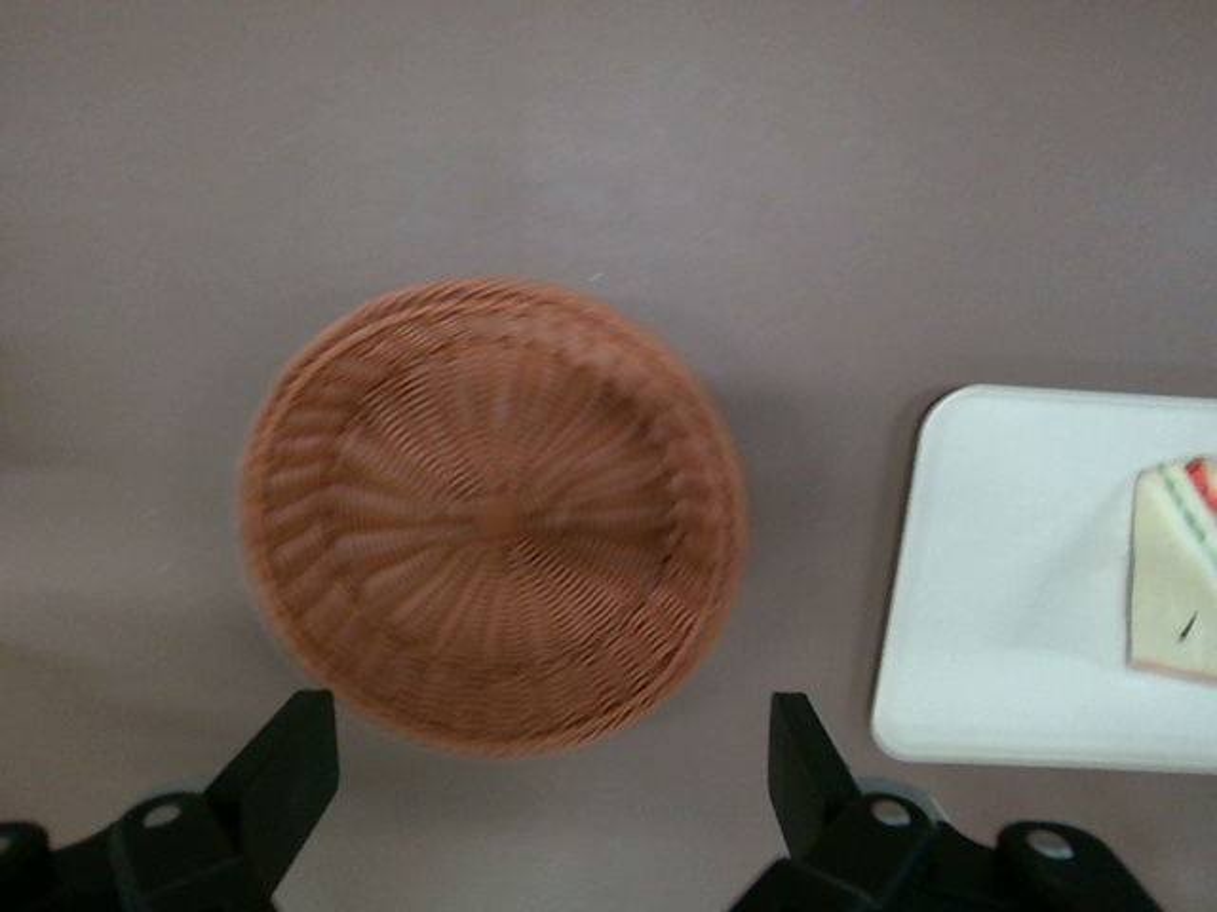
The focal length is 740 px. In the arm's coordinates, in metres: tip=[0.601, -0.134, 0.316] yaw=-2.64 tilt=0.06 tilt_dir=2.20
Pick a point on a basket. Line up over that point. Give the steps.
Basket: at (491, 483)
Going straight down, the gripper lands at: (587, 441)
Gap right in the image ~ -0.061 m
Gap up in the image ~ -0.026 m
Image right, in the arm's axes = (cos(yaw), sin(yaw)) = (cos(-2.64), sin(-2.64)) = (-0.877, -0.481)
Image up, in the arm's axes = (-sin(yaw), cos(yaw)) = (0.481, -0.877)
Move = gap right * image right + gap up * image up = -0.061 * (-0.877, -0.481) + (-0.026) * (0.481, -0.877) = (0.041, 0.052) m
New position = tip + move = (0.601, -0.134) + (0.041, 0.052) = (0.642, -0.082) m
Length of the move = sqrt(0.041**2 + 0.052**2) = 0.066 m
Lined up already (within 0.02 m)? 0.066 >= 0.02, so no
